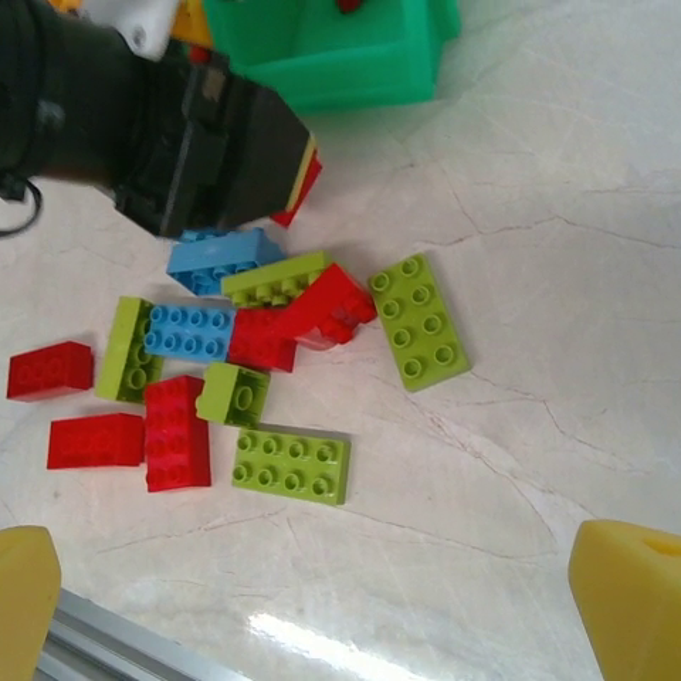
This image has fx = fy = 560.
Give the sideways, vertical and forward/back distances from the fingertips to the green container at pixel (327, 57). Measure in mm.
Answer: 10 mm right / 78 mm up / 256 mm forward.
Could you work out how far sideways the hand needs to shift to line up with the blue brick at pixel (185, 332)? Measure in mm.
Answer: 72 mm left.
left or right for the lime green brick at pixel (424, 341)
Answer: Right.
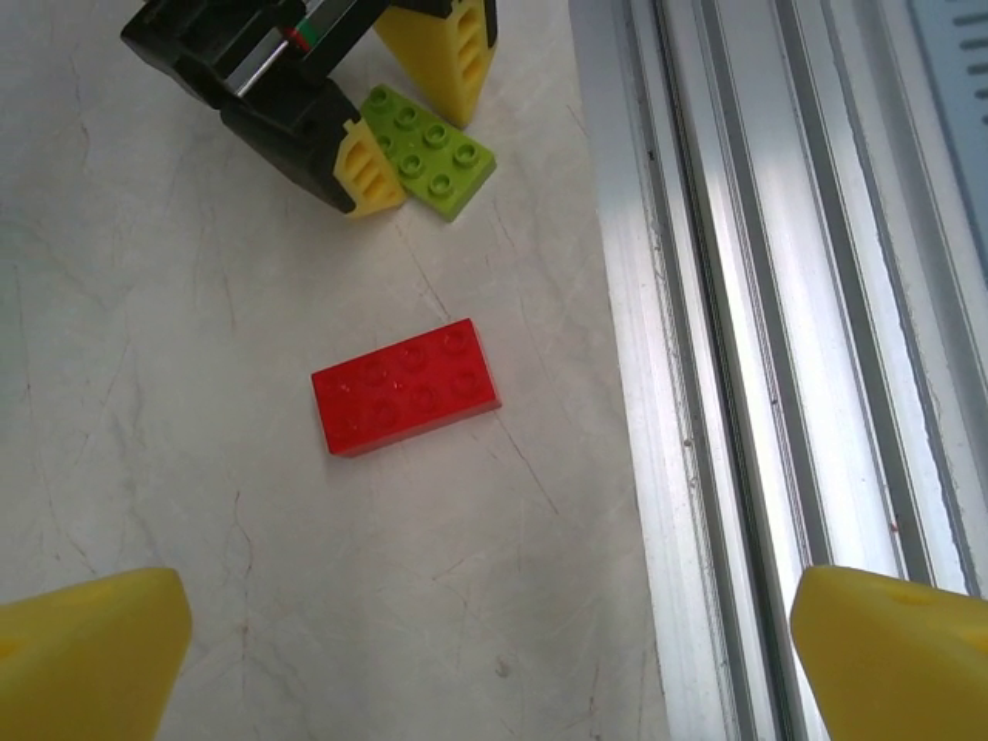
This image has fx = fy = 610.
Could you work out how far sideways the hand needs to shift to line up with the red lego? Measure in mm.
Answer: 24 mm left.
